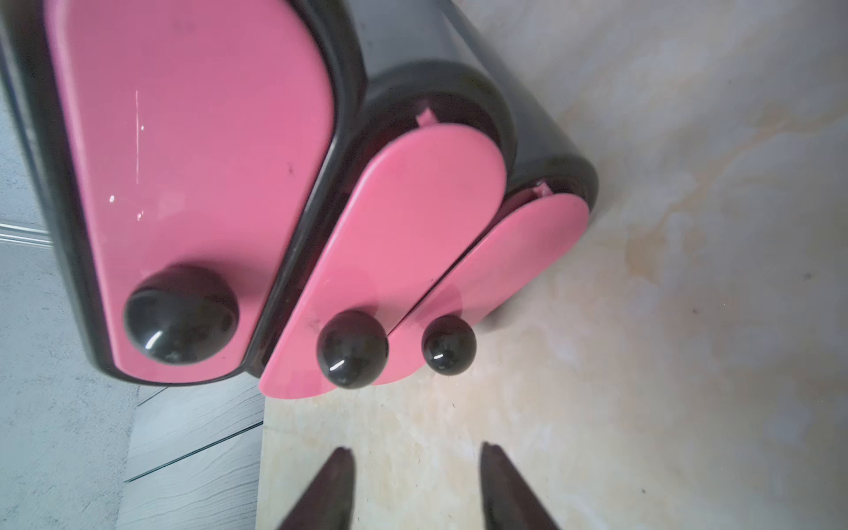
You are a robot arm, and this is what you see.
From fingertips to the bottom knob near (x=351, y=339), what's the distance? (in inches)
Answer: ~1.7 inches
